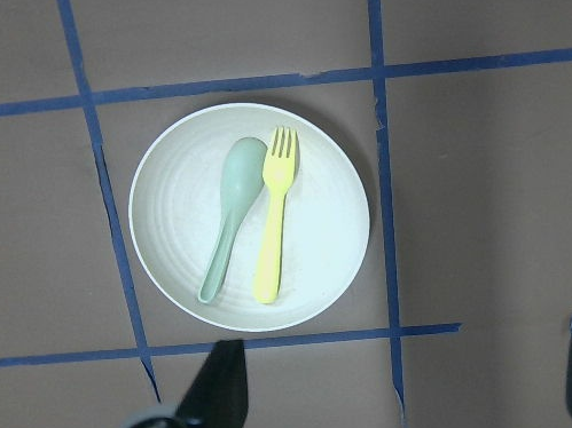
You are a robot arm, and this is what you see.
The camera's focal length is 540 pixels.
**Question:** If this photo were mirrored side-to-side, on which side of centre would the plate at [175, 189] be: left or right?
A. right B. left
**Answer:** A

**Question:** Drag the plate at [175, 189] horizontally toward the nearest side edge of the frame. Which of its sides is at the back, left or right?
A. right B. left
**Answer:** A

